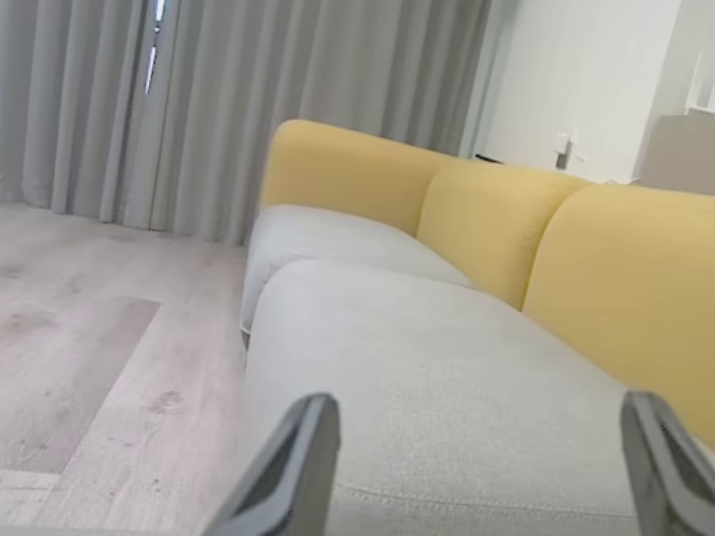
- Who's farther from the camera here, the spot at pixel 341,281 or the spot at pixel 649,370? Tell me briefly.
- The spot at pixel 341,281 is more distant.
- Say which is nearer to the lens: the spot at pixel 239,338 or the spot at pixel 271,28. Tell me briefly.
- The spot at pixel 239,338, by the look of it.
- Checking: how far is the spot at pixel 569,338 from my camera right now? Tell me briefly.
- It's 1.41 meters away.
